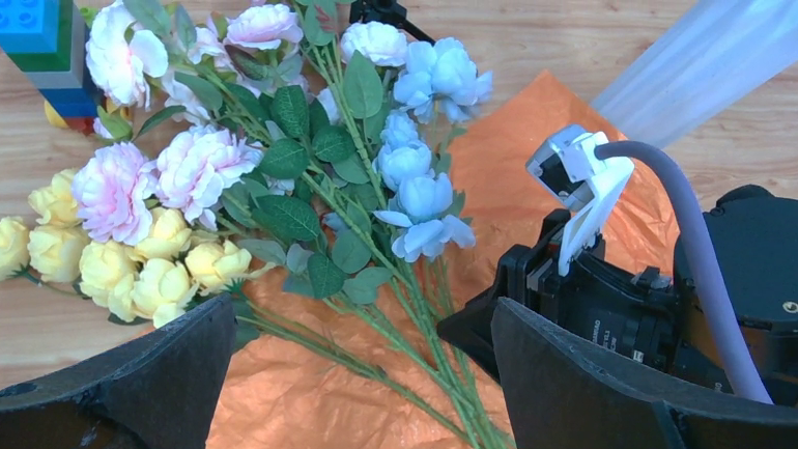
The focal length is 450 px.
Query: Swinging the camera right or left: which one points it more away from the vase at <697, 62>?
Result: left
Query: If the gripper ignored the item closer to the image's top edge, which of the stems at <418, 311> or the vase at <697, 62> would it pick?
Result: the stems
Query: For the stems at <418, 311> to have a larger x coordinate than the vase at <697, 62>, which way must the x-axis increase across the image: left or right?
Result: left
